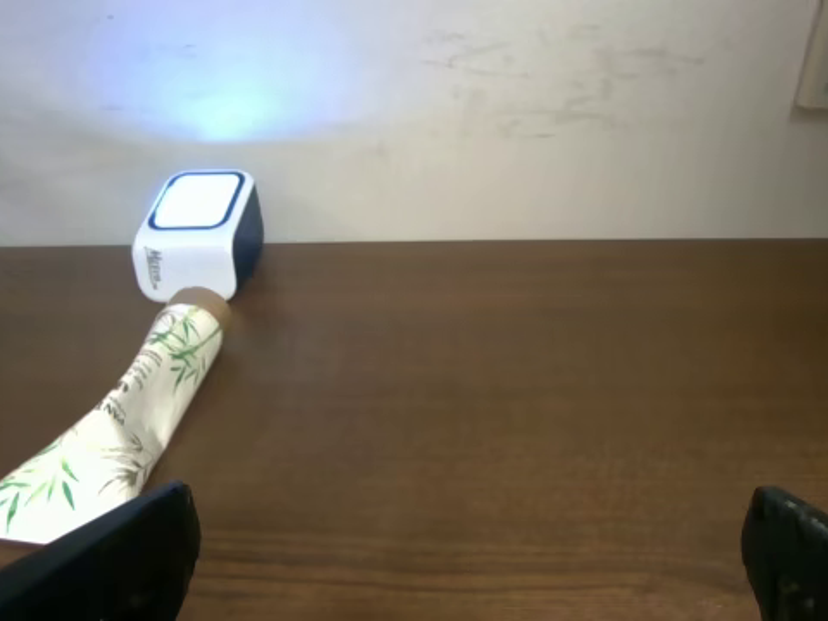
The bamboo-print tube seen at (83, 475) lies roughly two hundred seventy-two millimetres from the fingertips.
